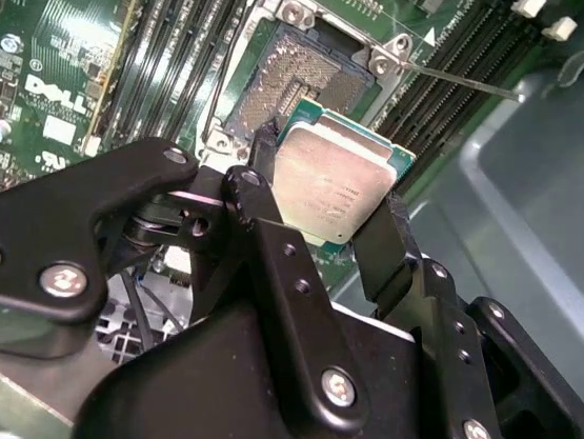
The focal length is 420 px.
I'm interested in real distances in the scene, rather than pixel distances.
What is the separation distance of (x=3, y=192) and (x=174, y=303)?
0.250m

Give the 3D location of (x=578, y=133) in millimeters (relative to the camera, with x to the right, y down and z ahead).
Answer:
(119, -36, 170)

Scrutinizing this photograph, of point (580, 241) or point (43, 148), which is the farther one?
point (43, 148)

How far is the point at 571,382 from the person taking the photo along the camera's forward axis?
0.137 m

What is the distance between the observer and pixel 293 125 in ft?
0.452

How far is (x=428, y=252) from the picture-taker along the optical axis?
220 mm

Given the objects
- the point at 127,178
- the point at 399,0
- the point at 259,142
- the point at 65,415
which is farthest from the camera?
the point at 399,0

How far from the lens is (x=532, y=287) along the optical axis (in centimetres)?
16.2

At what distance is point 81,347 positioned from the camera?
0.209 ft

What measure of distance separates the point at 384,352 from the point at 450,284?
42 millimetres

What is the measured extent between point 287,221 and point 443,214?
4.18 inches

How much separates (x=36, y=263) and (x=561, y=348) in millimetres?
160

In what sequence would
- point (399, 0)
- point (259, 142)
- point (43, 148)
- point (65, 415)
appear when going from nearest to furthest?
point (65, 415) → point (259, 142) → point (399, 0) → point (43, 148)

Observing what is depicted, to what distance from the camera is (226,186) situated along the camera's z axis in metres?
0.112

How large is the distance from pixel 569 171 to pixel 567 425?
117 millimetres

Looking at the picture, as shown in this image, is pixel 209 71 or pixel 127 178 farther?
pixel 209 71

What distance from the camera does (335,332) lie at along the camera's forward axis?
73 millimetres

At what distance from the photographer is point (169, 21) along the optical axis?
17.1 centimetres

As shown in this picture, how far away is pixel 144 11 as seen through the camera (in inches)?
6.60

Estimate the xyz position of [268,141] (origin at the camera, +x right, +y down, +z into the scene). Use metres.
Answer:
(-0.008, -0.026, 0.141)

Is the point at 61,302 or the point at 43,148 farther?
the point at 43,148

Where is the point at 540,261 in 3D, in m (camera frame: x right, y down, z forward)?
(0.099, 0.017, 0.164)

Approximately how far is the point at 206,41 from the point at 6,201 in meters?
0.133
